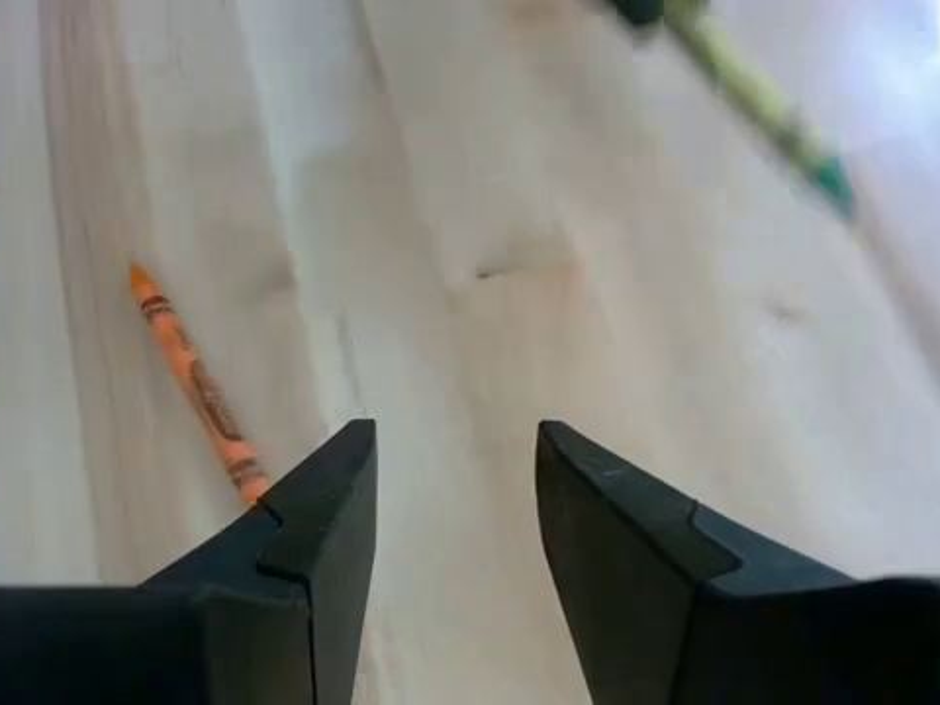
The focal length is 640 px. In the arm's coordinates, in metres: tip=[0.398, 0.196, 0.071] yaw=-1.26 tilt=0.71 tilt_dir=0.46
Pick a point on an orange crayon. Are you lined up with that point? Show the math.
Orange crayon: pixel (202, 390)
Going straight down, the gripper lands at: (481, 503)
Offset right in the image ≈ -0.082 m
Offset up in the image ≈ 0.033 m
Image right, in the arm's axes = (cos(yaw), sin(yaw)) = (cos(-1.26), sin(-1.26)) = (0.306, -0.952)
Image up, in the arm's axes = (-sin(yaw), cos(yaw)) = (0.952, 0.306)
Move = offset right · image right + offset up · image up = -0.082 · (0.306, -0.952) + 0.033 · (0.952, 0.306) = (0.006, 0.088) m
New position = tip + move = (0.398, 0.196) + (0.006, 0.088) = (0.404, 0.284) m
Distance to move = √(0.006² + 0.088²) = 0.088 m
Lined up (within 0.02 m)? 0.088 ≥ 0.02, so no
